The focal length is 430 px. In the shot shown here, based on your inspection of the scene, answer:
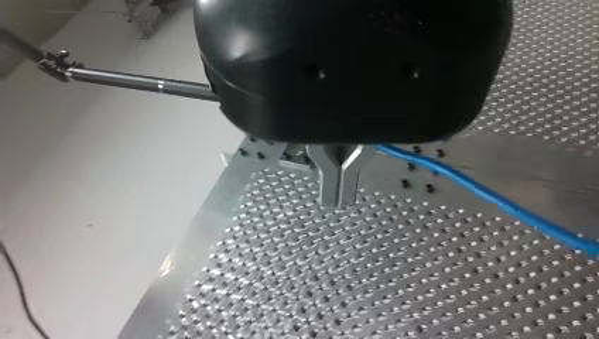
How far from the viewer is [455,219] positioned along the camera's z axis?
497 millimetres

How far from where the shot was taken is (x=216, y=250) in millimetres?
533

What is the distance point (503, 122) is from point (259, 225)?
35.1cm

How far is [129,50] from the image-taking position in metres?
2.15

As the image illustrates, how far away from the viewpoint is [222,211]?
572 millimetres

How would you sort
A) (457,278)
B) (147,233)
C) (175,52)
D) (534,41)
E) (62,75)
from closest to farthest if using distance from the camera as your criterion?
1. (457,278)
2. (534,41)
3. (62,75)
4. (147,233)
5. (175,52)

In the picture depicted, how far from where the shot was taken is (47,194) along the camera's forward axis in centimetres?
167.2

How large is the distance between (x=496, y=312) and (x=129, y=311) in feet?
3.75

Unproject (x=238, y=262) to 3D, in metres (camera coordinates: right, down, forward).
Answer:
(-0.080, 0.095, 0.518)

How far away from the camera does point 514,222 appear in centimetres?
48.2

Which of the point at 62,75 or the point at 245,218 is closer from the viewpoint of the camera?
the point at 245,218

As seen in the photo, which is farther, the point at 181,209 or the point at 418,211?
the point at 181,209

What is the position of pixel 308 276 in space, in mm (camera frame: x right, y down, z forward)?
(5, 106, 487)

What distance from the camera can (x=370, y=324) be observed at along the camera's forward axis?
439 millimetres

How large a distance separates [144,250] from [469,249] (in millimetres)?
1192

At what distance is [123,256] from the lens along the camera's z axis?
4.651 ft

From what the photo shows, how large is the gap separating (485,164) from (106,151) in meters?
1.61

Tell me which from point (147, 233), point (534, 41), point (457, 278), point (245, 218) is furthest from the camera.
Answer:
point (147, 233)

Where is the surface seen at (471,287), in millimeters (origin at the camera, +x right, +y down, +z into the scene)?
(173, 108, 447)

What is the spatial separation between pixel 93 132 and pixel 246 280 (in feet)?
5.39

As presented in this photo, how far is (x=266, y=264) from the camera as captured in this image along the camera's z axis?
507 mm

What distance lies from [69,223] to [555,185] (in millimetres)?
1553

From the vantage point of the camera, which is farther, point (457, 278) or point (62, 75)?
point (62, 75)
